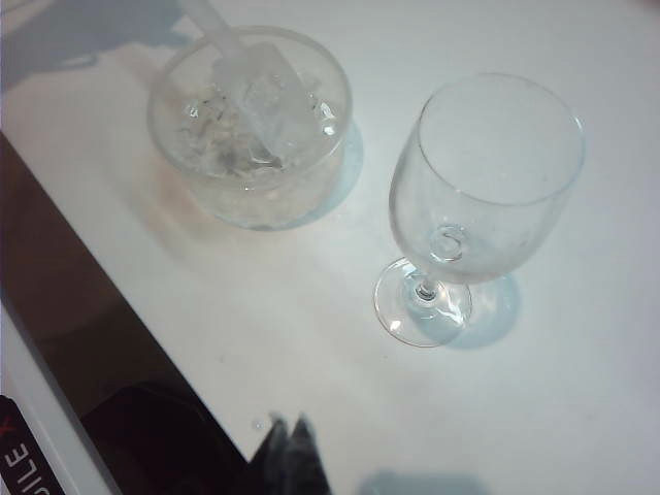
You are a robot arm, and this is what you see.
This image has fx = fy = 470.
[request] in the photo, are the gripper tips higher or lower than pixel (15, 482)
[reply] Higher
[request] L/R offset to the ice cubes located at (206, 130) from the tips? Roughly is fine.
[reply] Left by 11 cm
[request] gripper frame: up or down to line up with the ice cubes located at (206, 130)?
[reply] Down
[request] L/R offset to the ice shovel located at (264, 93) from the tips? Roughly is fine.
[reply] Left by 6 cm
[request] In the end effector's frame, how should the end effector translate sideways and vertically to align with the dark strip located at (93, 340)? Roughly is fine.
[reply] Left by 20 cm, then down by 20 cm
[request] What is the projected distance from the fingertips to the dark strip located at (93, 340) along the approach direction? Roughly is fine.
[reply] 23 cm
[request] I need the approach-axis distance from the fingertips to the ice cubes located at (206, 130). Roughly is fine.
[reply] 34 cm
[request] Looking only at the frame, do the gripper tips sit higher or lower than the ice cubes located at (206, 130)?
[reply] Lower
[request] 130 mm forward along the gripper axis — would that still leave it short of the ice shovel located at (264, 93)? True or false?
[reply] True
